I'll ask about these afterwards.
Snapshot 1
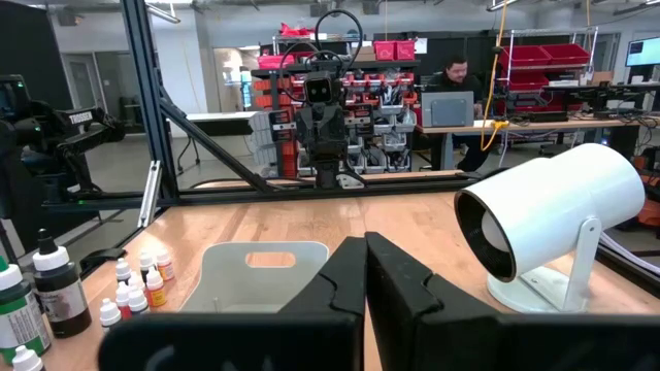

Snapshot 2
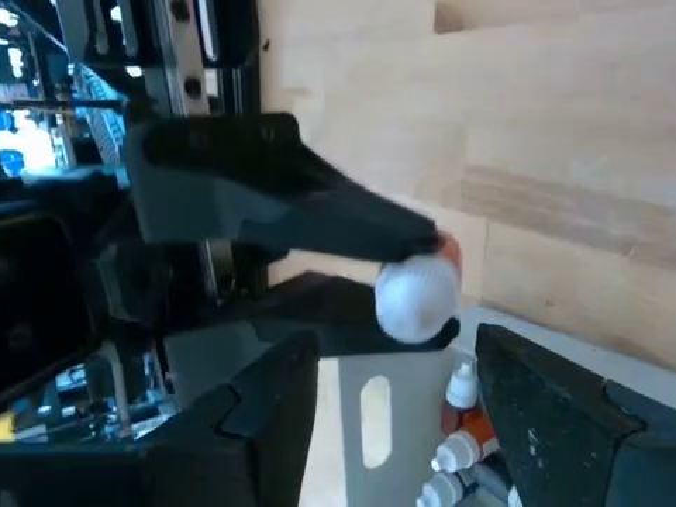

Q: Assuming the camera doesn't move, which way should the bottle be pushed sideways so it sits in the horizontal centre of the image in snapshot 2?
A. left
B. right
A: A
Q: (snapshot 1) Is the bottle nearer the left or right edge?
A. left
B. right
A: A
